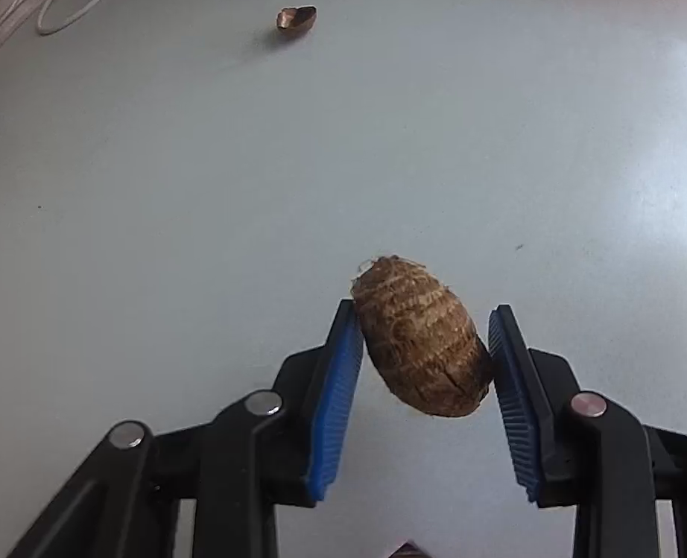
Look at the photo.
What is the distance between the camera and the white counter @ <432, 114>? Reply in plain English.
Answer:
20.6 centimetres from the camera.
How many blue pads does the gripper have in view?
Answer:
Two
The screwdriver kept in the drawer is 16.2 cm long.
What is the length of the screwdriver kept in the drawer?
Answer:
The screwdriver is 16.2 cm long.
Camera-to-point <667, 45> range? Reply in plain English.
Answer:
Approximately 18.7 centimetres.
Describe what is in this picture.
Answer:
A black gripper with blue ridged pads is around a brown, fibrous, oval object that looks like a taro root, above a plain pale grey surface with a small brown curved piece and part of a white cord near the top.
Which one is less deep in the scene, point <131, 124> or point <591, 24>? Reply in plain English.
Answer:
It looks like point <591, 24> is nearer.
Looking at this photo, would you say point <220, 82> is nearer to the camera than point <574, 168>? Return a boolean.
Answer:
False
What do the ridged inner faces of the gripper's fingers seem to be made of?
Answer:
Rubber or soft plastic
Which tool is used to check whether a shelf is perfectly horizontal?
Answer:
A spirit level
